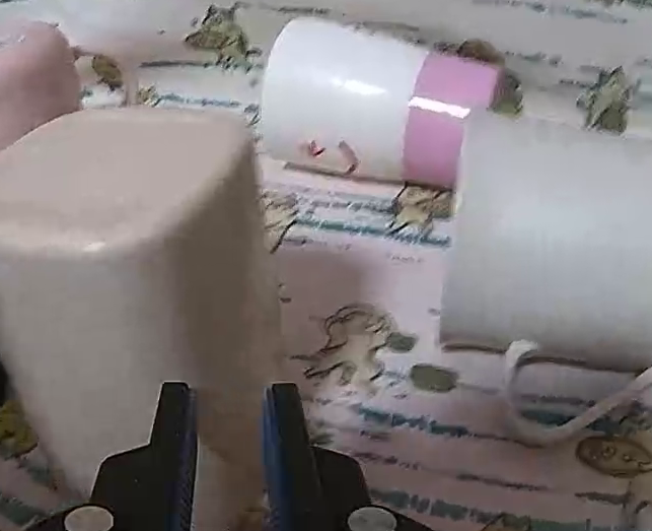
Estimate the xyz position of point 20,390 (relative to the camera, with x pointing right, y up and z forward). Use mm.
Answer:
(-72, -31, 134)

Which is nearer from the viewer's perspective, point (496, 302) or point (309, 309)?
point (496, 302)

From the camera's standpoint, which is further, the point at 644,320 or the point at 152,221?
the point at 644,320

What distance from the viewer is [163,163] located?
0.410 feet

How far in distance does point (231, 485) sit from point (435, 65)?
20.3 centimetres

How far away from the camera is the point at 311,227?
0.942 feet

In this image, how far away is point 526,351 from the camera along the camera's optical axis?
190mm

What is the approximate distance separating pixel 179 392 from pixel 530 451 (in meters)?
0.12

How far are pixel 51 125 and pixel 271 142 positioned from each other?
0.16 m

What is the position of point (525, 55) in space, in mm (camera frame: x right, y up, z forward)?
(113, 113, 320)

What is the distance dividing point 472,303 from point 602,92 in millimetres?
215

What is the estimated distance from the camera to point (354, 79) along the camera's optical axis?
27.6cm

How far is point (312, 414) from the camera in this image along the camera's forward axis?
0.20 m

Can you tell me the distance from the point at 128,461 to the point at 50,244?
42mm

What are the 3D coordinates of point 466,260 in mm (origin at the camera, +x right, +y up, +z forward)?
(40, 1, 176)

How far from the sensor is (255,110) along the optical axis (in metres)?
0.39

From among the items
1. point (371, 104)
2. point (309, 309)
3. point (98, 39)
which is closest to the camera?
point (309, 309)

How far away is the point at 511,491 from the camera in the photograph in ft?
0.57

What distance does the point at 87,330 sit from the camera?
11.3cm

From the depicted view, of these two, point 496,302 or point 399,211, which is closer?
point 496,302

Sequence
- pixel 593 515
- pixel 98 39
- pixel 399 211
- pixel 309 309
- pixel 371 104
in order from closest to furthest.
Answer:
pixel 593 515 → pixel 309 309 → pixel 371 104 → pixel 399 211 → pixel 98 39

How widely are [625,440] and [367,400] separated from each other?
0.293 feet

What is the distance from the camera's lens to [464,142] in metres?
0.18
